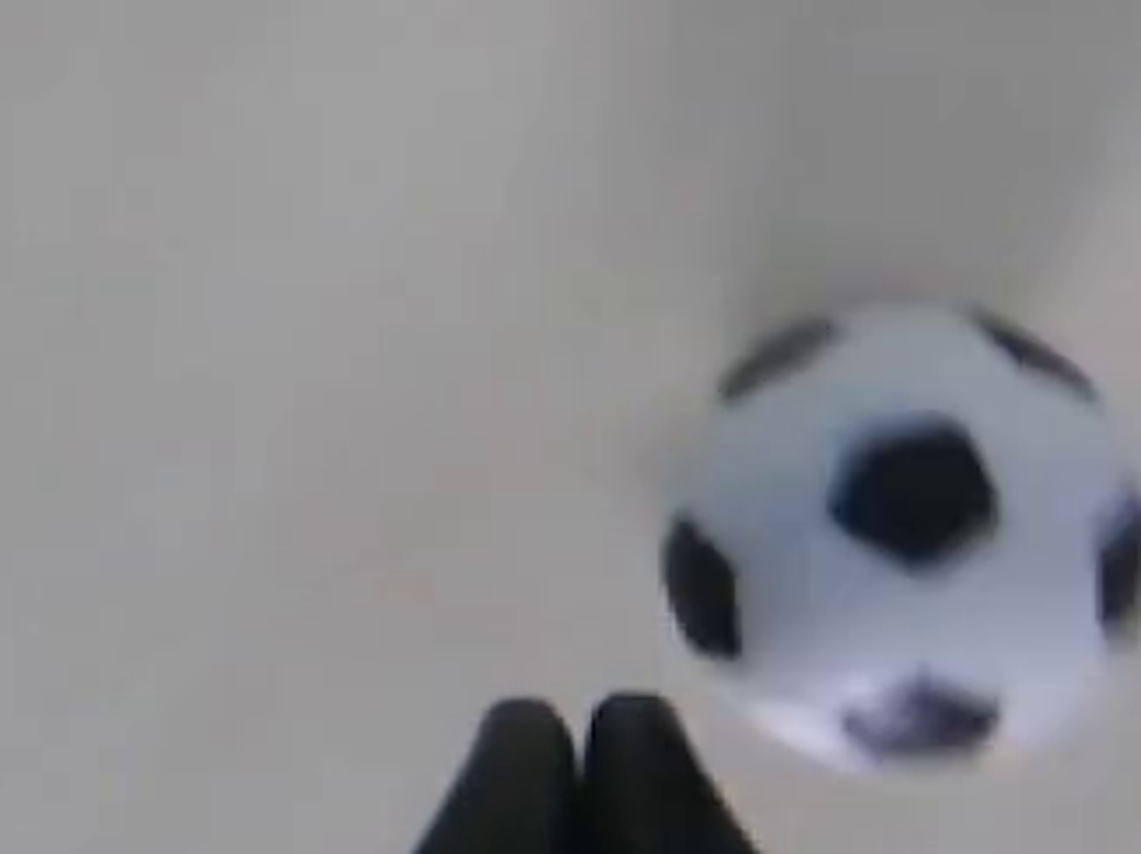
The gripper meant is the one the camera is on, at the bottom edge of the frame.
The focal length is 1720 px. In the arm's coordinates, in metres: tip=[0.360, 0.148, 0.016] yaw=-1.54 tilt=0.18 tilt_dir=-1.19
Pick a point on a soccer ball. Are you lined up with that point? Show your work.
Soccer ball: at (911, 530)
Spot straight below the gripper: (531, 642)
Error right in the image ~ 0.025 m
Error up in the image ~ 0.017 m
Image right, in the arm's axes = (cos(yaw), sin(yaw)) = (cos(-1.54), sin(-1.54)) = (0.031, -1.000)
Image up, in the arm's axes = (-sin(yaw), cos(yaw)) = (1.000, 0.031)
Move = error right * image right + error up * image up = 0.025 * (0.031, -1.000) + 0.017 * (1.000, 0.031) = (0.018, -0.024) m
Goal = tip + move = (0.360, 0.148) + (0.018, -0.024) = (0.378, 0.124) m
Distance to move = sqrt(0.018**2 + (-0.024)**2) = 0.030 m
Lined up (within 0.02 m)? 0.030 >= 0.02, so no
